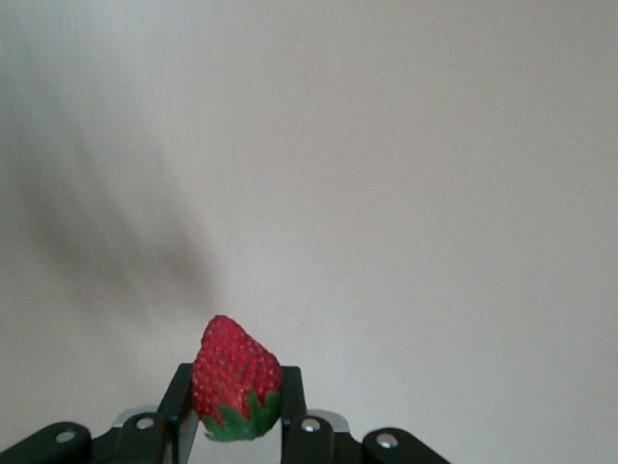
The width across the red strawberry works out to 2.9 centimetres.
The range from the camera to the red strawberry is 13.5 centimetres.
